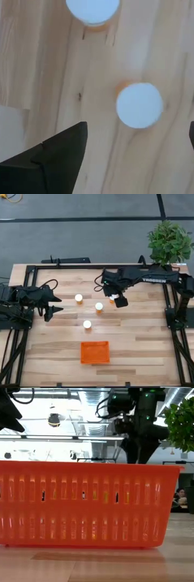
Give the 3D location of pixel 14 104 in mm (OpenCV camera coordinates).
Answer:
(-101, 9, 232)

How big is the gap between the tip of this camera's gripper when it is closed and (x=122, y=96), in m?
0.058

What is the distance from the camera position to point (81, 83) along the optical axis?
0.739 ft

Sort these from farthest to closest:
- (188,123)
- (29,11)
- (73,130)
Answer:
(188,123) > (29,11) > (73,130)

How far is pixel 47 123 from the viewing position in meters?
0.236

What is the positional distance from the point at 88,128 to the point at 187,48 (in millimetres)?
166

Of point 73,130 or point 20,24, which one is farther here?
point 20,24

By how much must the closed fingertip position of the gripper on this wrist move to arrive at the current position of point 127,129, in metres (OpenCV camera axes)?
(0.016, 0.025, 0.129)

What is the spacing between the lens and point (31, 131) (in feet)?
0.784

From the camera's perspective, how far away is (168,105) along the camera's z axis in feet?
0.748

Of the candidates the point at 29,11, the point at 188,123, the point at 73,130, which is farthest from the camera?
the point at 188,123

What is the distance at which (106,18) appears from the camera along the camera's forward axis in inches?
5.82

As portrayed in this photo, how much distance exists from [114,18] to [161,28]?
0.060 metres

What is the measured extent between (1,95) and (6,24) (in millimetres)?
83

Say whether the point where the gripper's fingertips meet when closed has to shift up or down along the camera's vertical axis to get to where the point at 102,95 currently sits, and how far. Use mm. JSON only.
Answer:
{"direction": "up", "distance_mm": 22}

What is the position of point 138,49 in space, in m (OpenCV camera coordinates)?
(0.052, -0.059, 0.215)

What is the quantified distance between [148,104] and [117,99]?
0.030 meters

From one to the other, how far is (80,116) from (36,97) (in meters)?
0.059

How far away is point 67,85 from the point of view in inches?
8.91

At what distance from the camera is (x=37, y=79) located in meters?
0.226

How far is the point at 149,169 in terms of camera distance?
247 mm

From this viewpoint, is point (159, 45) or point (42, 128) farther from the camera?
point (42, 128)

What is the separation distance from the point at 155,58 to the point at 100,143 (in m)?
0.136

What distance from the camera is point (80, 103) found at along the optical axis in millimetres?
230

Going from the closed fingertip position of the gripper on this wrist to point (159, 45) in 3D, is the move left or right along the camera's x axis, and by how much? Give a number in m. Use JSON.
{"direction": "right", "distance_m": 0.053}

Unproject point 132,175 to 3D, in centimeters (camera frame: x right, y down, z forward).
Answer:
(5.2, 11.5, 25.0)
